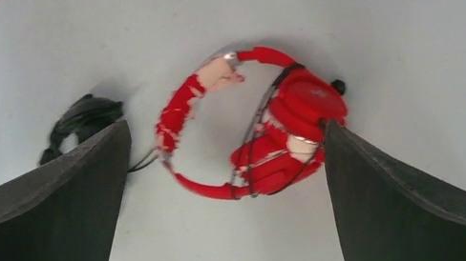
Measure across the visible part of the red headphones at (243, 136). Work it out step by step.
True size ~ 16.8 cm
Opposite edges: (213, 197), (285, 53)
Apparent size = sqrt((285 - 213)**2 + (197 - 53)**2) = 161 px
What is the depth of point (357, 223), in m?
0.109
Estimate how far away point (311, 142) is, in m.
0.350
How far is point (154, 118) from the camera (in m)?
0.549
